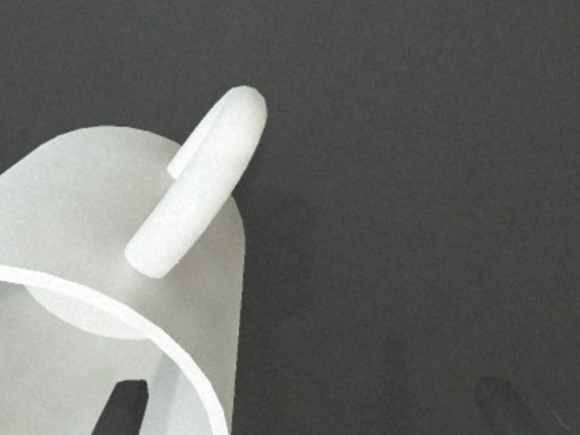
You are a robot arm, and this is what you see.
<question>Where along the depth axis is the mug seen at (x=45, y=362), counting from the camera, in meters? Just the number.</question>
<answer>0.163</answer>
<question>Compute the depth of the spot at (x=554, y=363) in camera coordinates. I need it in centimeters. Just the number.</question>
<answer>20.5</answer>
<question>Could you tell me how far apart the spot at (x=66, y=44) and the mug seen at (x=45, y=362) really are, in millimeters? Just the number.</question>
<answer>104</answer>
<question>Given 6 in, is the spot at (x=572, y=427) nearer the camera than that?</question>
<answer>No</answer>
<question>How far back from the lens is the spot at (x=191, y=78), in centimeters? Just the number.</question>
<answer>14.6</answer>
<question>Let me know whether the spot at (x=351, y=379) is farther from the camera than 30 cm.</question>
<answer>No</answer>
